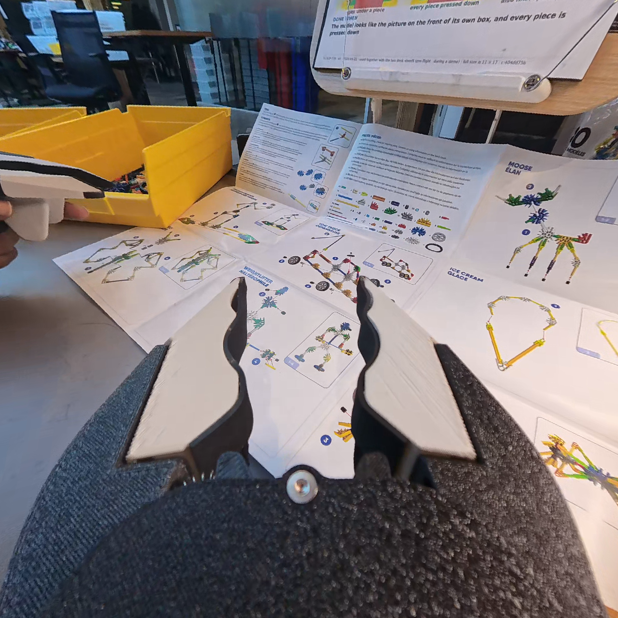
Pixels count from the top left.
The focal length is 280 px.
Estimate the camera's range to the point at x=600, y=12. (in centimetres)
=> It's roughly 22 centimetres from the lens.
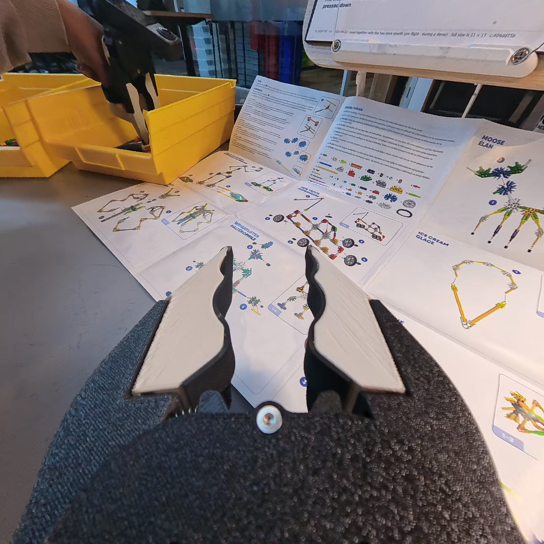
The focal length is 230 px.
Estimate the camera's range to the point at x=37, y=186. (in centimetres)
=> It's roughly 36 centimetres from the lens.
